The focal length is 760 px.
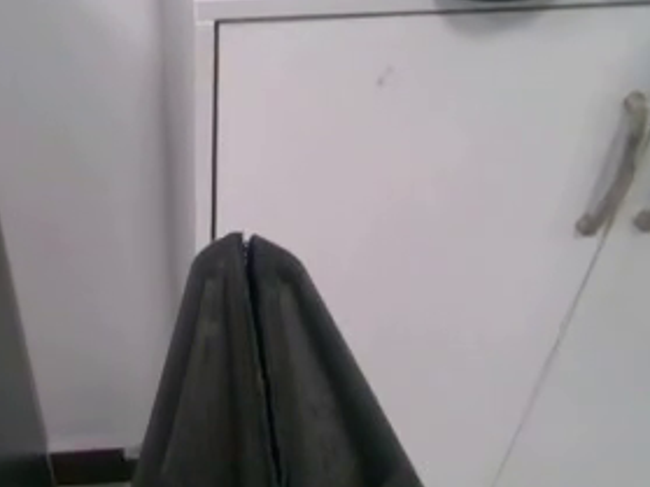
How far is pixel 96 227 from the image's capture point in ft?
2.383

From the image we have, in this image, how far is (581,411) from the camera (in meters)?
0.614

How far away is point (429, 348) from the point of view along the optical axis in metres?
0.533

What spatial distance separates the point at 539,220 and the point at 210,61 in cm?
22.0

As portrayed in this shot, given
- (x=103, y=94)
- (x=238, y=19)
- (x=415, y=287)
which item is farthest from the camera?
(x=103, y=94)

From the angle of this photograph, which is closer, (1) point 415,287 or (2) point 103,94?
(1) point 415,287

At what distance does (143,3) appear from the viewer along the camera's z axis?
1.999ft

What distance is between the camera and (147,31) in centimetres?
62.3

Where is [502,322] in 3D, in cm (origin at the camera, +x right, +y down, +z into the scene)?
(11.3, 5.3, 52.8)

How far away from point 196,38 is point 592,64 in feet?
0.644

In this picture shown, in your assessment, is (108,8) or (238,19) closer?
(238,19)

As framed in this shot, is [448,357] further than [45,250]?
No

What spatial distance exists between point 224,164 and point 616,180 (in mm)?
214

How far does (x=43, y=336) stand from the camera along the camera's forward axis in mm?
795

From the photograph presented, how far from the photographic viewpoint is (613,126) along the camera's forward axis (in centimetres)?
43.8

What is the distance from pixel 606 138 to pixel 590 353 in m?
0.185

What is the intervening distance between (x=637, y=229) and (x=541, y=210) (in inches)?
2.63

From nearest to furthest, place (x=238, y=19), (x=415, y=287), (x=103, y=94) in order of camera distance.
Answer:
(x=238, y=19), (x=415, y=287), (x=103, y=94)

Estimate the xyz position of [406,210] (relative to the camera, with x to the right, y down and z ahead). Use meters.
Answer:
(0.044, -0.018, 0.447)

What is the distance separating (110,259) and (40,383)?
20.3cm

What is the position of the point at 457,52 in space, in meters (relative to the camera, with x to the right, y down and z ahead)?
(0.061, -0.091, 0.387)

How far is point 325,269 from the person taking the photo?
0.462 meters

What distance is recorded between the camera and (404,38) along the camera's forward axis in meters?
0.376
